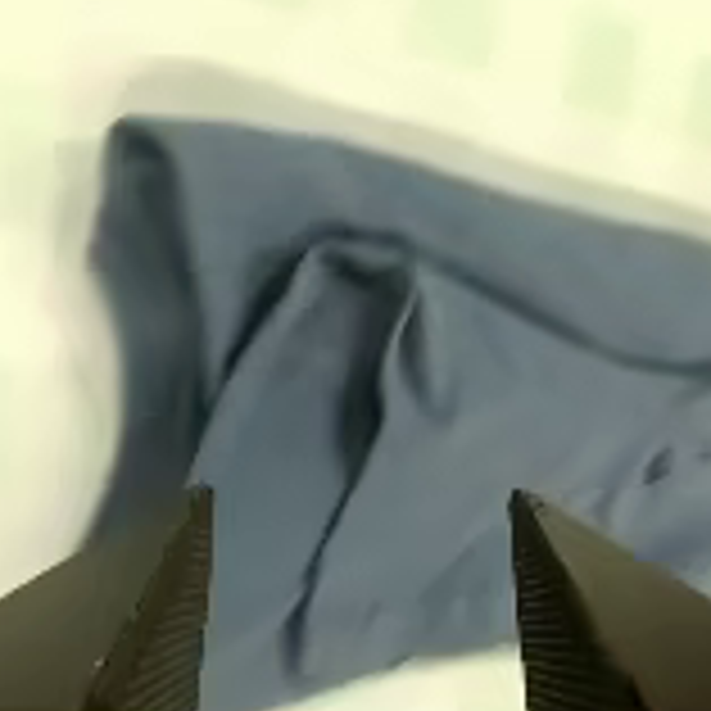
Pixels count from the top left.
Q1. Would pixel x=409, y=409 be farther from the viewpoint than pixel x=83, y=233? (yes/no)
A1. yes

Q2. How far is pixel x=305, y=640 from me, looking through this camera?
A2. It's about 38.5 cm away.

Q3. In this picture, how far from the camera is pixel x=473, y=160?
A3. 38.1 cm from the camera.

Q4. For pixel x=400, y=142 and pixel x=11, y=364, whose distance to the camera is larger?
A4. Pixel x=400, y=142 is more distant.

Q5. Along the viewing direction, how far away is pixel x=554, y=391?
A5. 43.1 cm or so.

